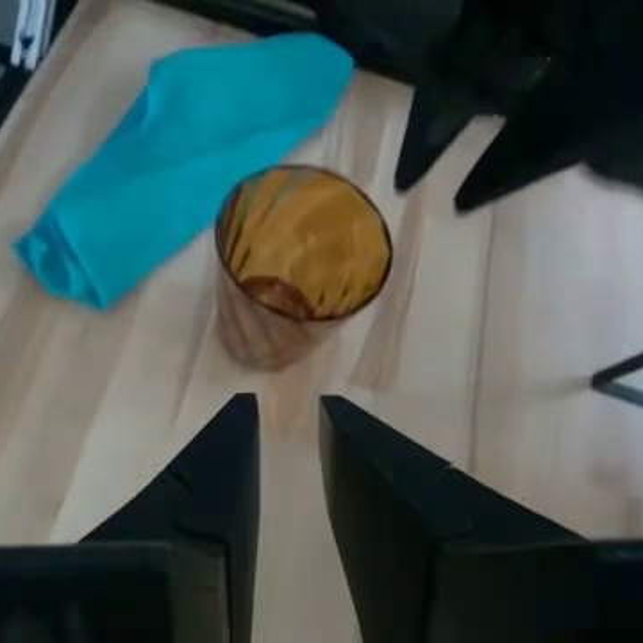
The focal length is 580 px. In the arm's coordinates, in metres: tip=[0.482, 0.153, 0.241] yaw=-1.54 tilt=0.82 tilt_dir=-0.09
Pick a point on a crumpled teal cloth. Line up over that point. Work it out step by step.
Crumpled teal cloth: pixel (170, 163)
Where the gripper would land: (212, 543)
Gap right in the image ~ -0.039 m
Gap up in the image ~ 0.250 m
Image right, in the arm's axes = (cos(yaw), sin(yaw)) = (cos(-1.54), sin(-1.54)) = (0.031, -1.000)
Image up, in the arm's axes = (-sin(yaw), cos(yaw)) = (1.000, 0.031)
Move = gap right * image right + gap up * image up = -0.039 * (0.031, -1.000) + 0.250 * (1.000, 0.031) = (0.249, 0.047) m
Goal = tip + move = (0.482, 0.153) + (0.249, 0.047) = (0.731, 0.200) m
Distance to move = sqrt(0.249**2 + 0.047**2) = 0.253 m
Lined up to begin with (within 0.02 m)? 0.253 >= 0.02, so no
